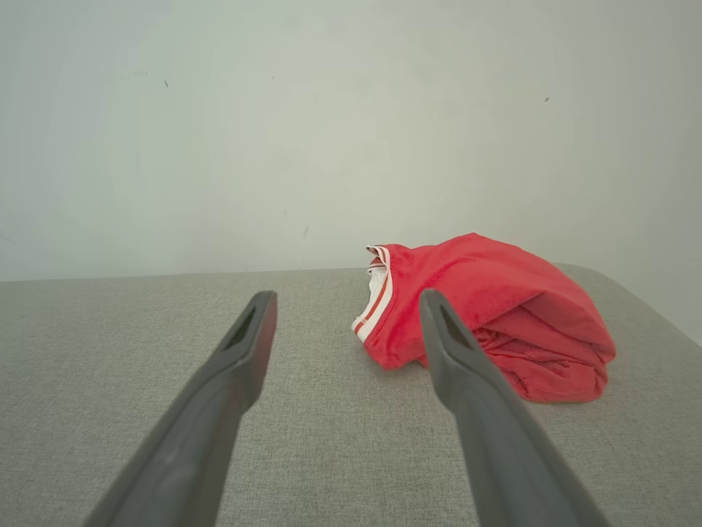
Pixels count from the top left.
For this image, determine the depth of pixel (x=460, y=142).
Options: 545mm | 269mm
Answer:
545mm
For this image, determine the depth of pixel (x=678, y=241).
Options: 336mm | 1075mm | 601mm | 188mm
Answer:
601mm
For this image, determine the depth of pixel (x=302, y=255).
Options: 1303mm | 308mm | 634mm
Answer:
634mm
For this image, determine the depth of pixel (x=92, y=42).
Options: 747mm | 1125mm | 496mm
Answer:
496mm
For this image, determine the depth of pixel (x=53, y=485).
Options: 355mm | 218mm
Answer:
218mm
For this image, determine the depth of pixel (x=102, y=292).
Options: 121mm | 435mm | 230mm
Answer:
435mm
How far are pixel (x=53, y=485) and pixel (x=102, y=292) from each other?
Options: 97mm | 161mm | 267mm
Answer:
267mm
